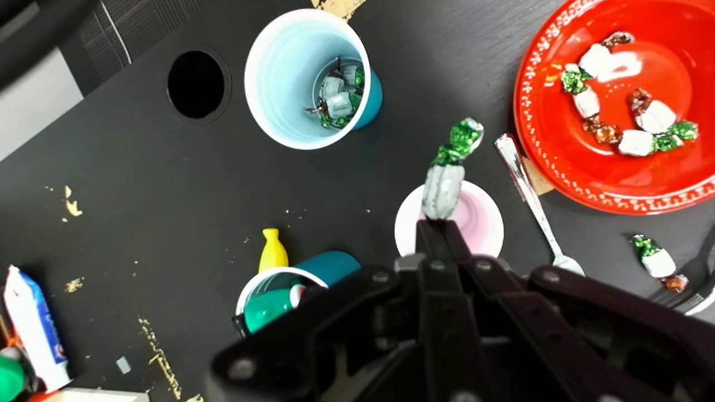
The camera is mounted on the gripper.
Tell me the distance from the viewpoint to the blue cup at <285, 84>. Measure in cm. 34.3
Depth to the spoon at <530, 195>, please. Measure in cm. 37.1
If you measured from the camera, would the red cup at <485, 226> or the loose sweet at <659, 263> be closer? red cup
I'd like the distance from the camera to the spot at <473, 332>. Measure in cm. 9.1
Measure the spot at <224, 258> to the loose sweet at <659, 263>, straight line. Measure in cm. 42.9
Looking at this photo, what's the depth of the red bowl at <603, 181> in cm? 32.6
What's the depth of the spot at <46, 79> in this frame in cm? 124.2
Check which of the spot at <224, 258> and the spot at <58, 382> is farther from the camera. spot at <58, 382>
